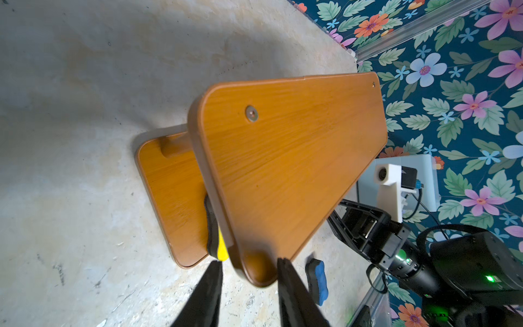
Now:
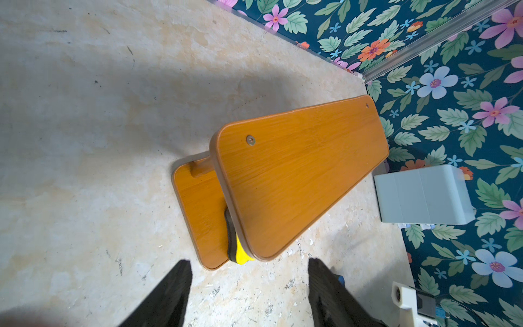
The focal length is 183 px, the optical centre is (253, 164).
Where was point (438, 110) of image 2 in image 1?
[423, 99]
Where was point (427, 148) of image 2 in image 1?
[407, 136]
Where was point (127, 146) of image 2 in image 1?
[65, 109]
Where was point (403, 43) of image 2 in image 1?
[400, 22]
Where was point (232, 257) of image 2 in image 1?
[213, 252]
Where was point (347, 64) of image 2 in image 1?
[342, 38]
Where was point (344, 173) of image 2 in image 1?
[351, 162]
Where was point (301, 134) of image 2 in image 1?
[312, 111]
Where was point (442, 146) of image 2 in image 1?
[421, 135]
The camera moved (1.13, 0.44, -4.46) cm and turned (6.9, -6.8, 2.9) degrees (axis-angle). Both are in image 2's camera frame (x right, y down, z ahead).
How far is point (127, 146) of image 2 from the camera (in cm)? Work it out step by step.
Match in image 1: (65, 109)
Lens distortion: small
Corrected for the turn = (65, 109) rotated by (-6.9, 6.8, -2.9) degrees = (107, 144)
Disparity in x = 107 - 127 = -20 px
Pixels from centre = 107 - 253 = -146 px
Depth = (focal length × move right - pixels from centre × move ahead) / disparity = (183 × 1.13 - (-146) × (-4.46)) / (-20) = (206.79 - 651.16) / (-20) = -444.37 / (-20) = 22.2 cm
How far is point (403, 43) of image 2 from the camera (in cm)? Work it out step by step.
Match in image 1: (400, 22)
Lens distortion: small, but non-square pixels can throw off triangulation
Depth by eye ≈ 58.8 cm
